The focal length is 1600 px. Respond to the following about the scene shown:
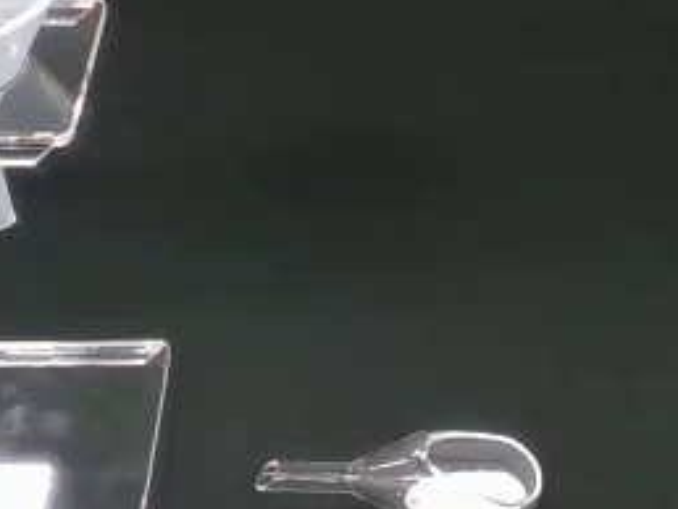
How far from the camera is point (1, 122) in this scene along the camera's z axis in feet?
1.624

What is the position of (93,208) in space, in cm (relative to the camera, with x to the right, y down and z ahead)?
(-11.0, -2.1, 74.0)

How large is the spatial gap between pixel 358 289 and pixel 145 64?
0.196 meters

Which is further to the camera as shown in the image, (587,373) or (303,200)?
(303,200)

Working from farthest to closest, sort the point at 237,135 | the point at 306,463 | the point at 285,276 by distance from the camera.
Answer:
the point at 237,135, the point at 285,276, the point at 306,463

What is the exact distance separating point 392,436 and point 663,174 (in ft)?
0.648

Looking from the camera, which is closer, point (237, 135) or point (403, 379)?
point (403, 379)

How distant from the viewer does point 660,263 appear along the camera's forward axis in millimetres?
697

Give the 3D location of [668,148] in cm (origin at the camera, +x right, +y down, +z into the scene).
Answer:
(15.6, -5.0, 75.1)

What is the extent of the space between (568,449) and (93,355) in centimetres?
19.8

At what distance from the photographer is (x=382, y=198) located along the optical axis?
73.6 cm

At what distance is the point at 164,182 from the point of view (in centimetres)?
75.1

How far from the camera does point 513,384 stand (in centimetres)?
65.1

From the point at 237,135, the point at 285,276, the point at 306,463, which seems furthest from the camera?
the point at 237,135

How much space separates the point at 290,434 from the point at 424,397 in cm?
5.5

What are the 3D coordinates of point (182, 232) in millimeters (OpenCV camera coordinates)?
(-69, -10, 725)

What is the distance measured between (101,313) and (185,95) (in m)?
0.148

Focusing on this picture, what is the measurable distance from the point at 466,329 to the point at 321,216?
0.094 metres

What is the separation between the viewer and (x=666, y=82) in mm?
786

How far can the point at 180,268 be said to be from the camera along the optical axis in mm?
709

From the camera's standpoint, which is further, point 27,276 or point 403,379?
point 27,276

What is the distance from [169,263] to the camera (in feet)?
2.337

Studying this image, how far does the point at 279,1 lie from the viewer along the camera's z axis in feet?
2.791
